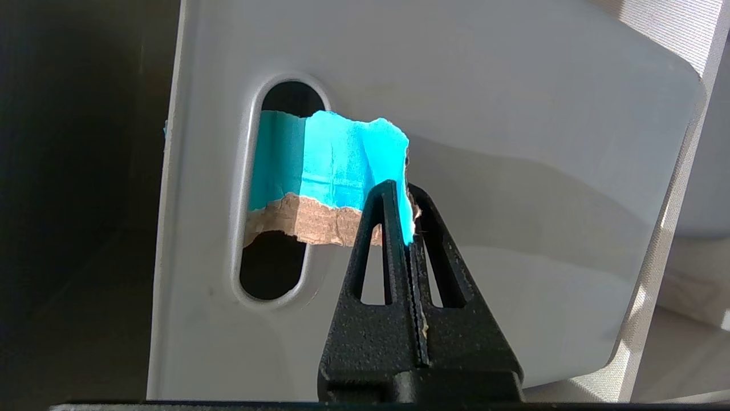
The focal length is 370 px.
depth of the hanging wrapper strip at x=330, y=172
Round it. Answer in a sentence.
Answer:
The hanging wrapper strip at x=330, y=172 is at a depth of 14 centimetres.
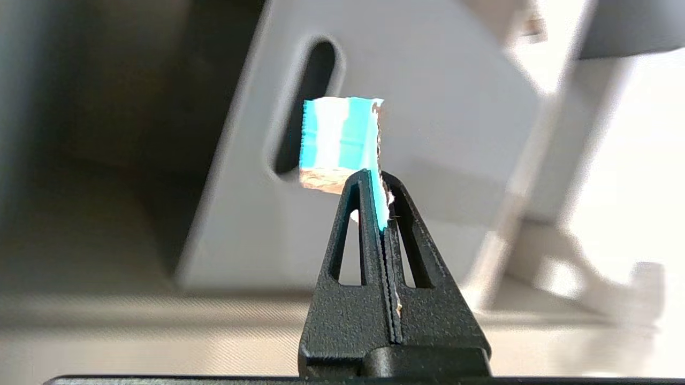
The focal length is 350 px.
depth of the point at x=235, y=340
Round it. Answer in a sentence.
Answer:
The point at x=235, y=340 is at a depth of 20 centimetres.
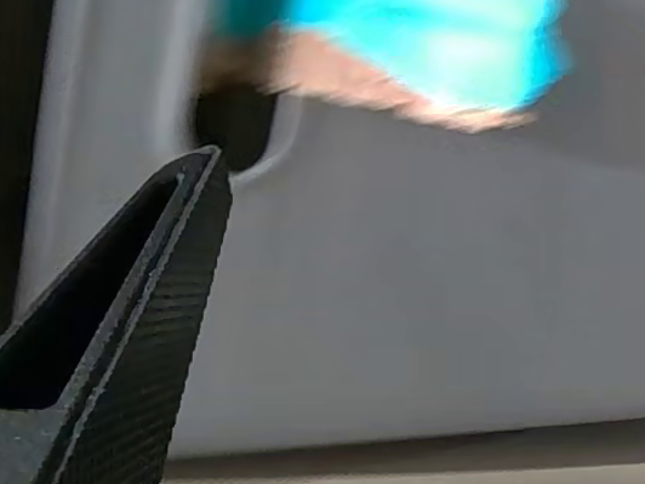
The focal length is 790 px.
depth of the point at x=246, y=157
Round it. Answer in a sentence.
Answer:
The point at x=246, y=157 is at a depth of 20 centimetres.
